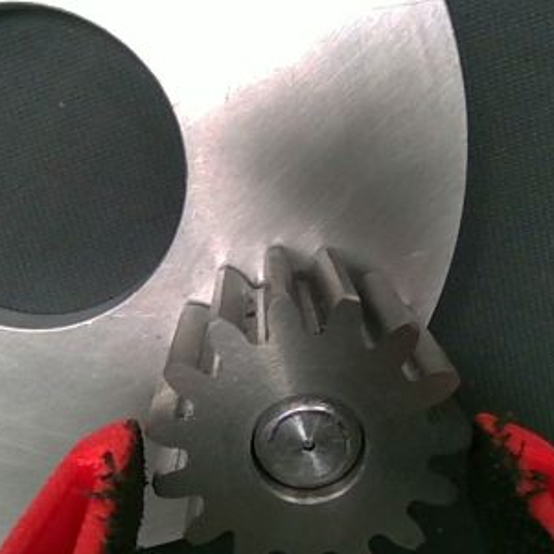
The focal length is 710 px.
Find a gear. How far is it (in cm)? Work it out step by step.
Location: (302, 405)
Opposite edges: (164, 375), (432, 455)
Apparent size = √((432 − 164)² + (455 − 375)²) = 280 px
Real size ≈ 3.5 cm
Depth = focal length × real size ÷ apparent size = 710 × 3.5 ÷ 280 = 8.9 cm
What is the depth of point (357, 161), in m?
0.109
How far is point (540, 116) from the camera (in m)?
0.113
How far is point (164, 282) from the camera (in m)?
0.114
